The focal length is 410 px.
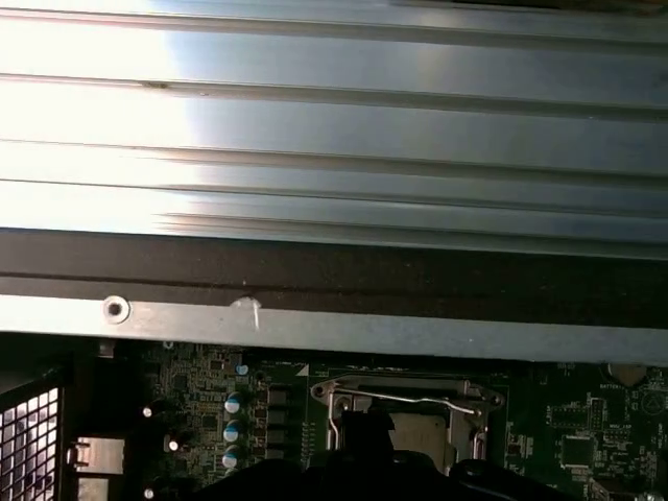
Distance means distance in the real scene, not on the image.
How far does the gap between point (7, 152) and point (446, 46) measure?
27.2cm

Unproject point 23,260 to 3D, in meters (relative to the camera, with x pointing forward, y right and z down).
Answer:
(0.071, -0.054, 0.001)

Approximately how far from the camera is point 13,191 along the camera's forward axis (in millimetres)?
250

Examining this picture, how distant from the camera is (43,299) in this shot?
0.235ft

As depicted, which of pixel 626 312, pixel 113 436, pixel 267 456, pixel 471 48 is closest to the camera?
pixel 626 312

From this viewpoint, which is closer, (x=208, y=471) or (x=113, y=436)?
(x=113, y=436)

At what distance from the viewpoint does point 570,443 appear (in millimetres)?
218

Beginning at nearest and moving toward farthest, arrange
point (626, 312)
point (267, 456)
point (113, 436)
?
point (626, 312) < point (113, 436) < point (267, 456)

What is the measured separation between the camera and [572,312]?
7.1 cm

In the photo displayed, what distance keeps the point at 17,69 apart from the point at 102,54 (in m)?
0.052

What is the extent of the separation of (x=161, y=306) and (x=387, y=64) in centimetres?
22.1

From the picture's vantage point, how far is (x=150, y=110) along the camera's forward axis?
0.816ft

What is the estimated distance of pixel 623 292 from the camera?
70 mm

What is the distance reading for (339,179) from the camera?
25.0 cm

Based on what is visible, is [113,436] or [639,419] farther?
[639,419]

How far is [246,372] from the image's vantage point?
0.718ft

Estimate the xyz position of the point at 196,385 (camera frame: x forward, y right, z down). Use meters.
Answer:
(0.220, -0.074, 0.069)

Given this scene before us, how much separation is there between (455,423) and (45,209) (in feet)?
0.884

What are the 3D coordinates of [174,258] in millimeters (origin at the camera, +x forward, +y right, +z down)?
(70, -27, 0)

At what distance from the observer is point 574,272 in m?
0.070

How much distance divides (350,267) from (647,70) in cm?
27.5

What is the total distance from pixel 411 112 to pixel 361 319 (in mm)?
204

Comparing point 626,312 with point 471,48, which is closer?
point 626,312
